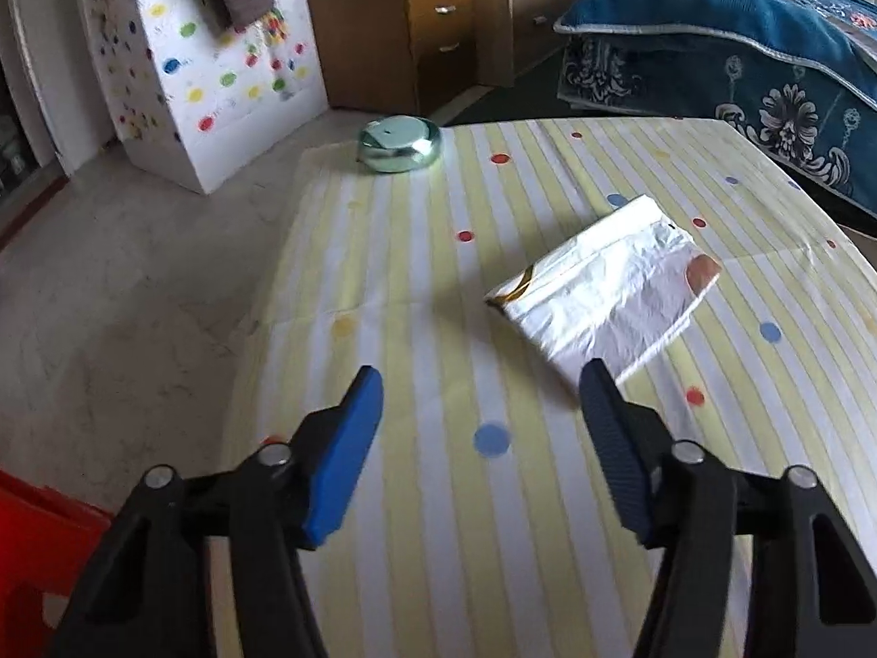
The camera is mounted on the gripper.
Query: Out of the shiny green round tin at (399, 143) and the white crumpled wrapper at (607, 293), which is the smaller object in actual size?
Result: The shiny green round tin.
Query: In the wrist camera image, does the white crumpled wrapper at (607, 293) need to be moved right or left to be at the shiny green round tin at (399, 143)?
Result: Left.
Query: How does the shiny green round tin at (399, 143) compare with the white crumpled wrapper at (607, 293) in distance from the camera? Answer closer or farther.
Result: Farther.
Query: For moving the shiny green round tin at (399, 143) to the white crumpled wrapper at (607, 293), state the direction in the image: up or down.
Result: Down.
